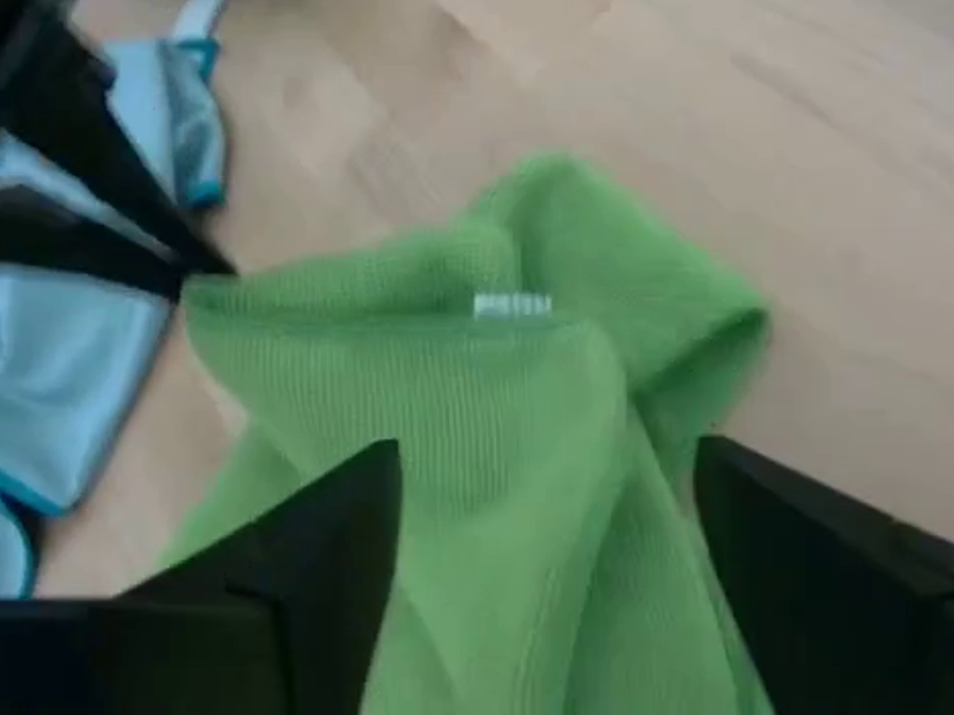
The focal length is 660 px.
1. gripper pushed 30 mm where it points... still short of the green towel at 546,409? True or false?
true
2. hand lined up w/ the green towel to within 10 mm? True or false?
false
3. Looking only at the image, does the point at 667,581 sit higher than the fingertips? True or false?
false
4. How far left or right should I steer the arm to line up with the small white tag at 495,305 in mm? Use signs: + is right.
-7
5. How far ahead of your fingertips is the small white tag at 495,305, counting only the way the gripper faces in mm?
92
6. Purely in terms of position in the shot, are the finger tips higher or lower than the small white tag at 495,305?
lower
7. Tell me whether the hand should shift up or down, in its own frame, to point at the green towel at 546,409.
down
